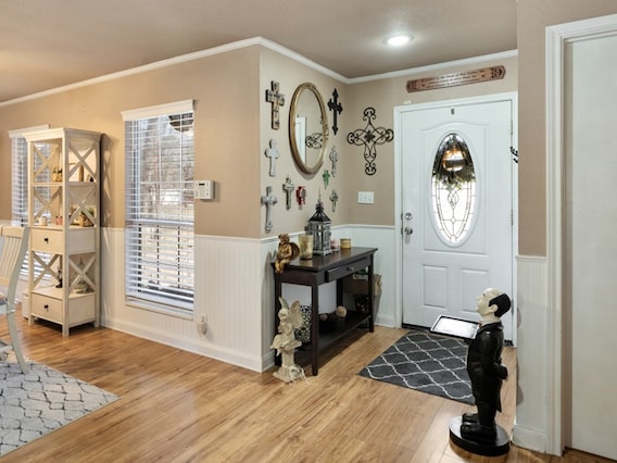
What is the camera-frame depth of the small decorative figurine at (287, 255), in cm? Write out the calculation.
Edges: (287, 233), (280, 273)
Real span across the line of sight ≈ 28.6 cm
Apparent span = √((287 - 280)² + (273 - 233)²) = 41 px
Focal length ≈ 450 px
Distance = focal length · real span / apparent span = 450 · 28.6 / 41 = 313.9 cm
